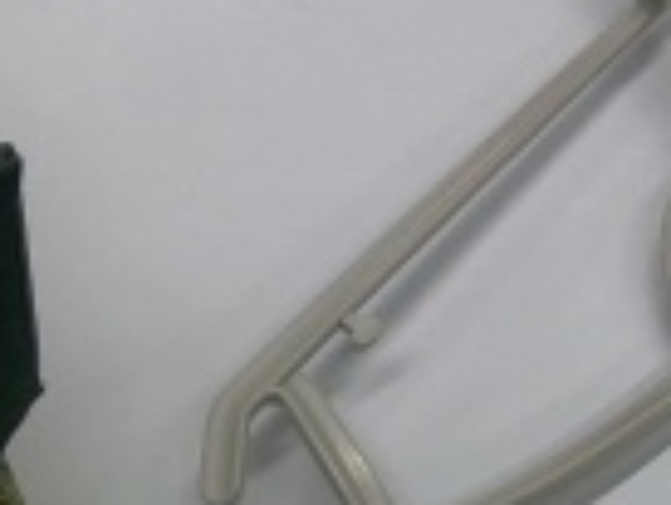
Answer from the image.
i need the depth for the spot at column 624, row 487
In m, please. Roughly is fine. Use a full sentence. In this image, the depth of the spot at column 624, row 487 is roughly 0.27m.
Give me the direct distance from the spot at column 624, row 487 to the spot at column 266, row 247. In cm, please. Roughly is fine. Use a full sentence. The Euclidean distance from the spot at column 624, row 487 to the spot at column 266, row 247 measures 13cm.
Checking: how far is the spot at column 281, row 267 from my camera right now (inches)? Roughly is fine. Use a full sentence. Looking through the camera, the spot at column 281, row 267 is about 13in away.
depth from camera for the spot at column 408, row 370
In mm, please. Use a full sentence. From the viewpoint of this photo, the spot at column 408, row 370 is 296mm away.
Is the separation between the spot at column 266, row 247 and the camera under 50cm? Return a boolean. True
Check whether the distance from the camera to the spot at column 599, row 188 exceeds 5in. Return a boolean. True
